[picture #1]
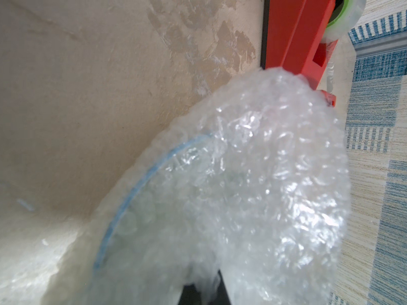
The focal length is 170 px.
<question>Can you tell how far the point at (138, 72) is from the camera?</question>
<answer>0.115 m.</answer>
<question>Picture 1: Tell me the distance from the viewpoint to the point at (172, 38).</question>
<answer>Approximately 0.125 m.</answer>
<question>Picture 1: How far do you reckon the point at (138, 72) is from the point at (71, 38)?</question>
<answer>They're about 0.036 m apart.</answer>
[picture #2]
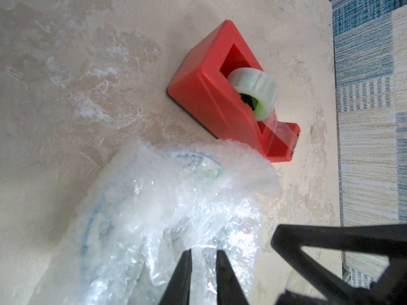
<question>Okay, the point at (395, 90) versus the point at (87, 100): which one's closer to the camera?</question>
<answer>The point at (87, 100) is nearer.</answer>
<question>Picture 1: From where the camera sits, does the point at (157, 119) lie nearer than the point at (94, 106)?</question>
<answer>no</answer>
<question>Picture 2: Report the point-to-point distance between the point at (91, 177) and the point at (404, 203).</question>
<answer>About 0.669 m.</answer>
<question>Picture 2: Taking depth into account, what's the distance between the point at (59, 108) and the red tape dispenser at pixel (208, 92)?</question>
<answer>Around 0.113 m.</answer>
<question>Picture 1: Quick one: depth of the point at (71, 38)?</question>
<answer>It's 0.092 m away.</answer>
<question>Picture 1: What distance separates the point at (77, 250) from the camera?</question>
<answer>I'd estimate 0.107 m.</answer>
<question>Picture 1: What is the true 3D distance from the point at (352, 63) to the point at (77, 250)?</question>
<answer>Looks like 0.616 m.</answer>
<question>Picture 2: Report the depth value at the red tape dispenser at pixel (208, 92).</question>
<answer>Maybe 0.141 m.</answer>
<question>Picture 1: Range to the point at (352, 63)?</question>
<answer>Around 0.421 m.</answer>
